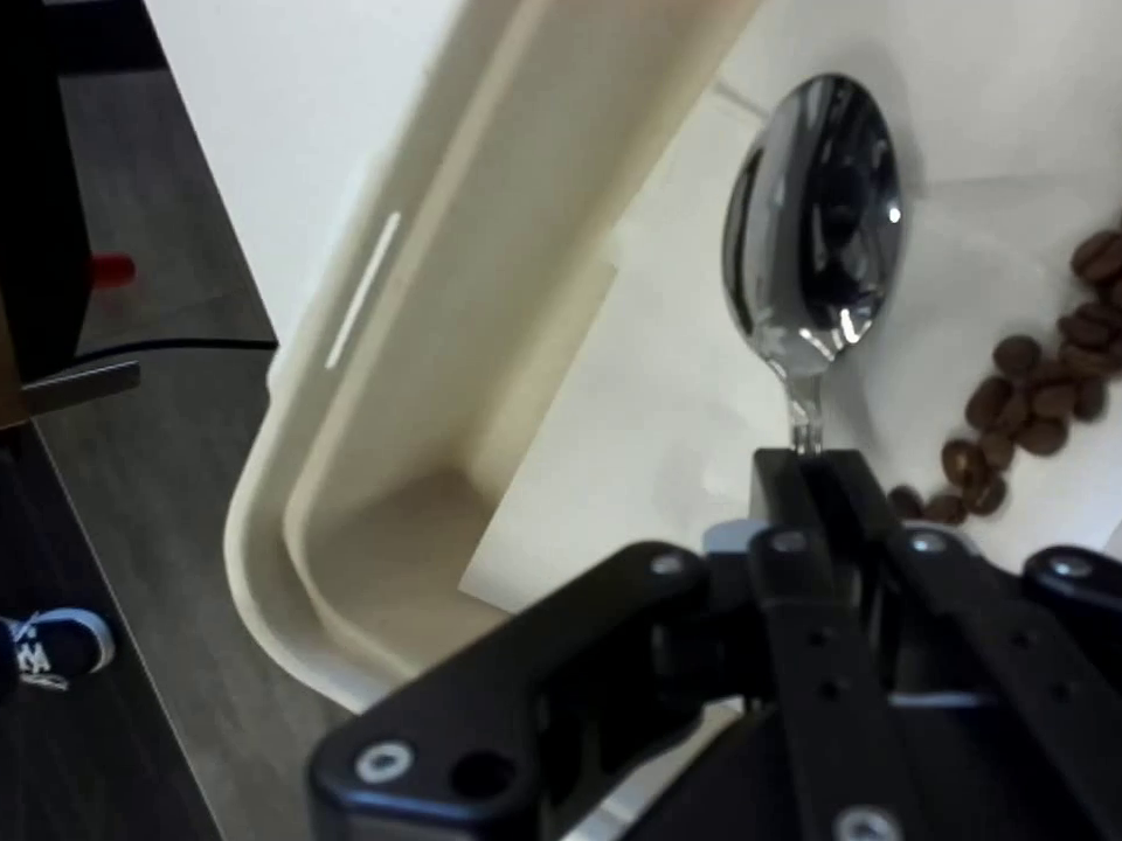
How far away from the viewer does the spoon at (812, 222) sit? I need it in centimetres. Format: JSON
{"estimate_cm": 16}
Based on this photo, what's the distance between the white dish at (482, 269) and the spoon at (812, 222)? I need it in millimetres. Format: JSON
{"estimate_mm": 68}
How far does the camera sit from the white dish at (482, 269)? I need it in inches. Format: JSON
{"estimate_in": 7}
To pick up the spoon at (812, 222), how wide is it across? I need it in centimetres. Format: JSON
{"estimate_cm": 3}
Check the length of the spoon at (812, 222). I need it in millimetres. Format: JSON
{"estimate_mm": 59}
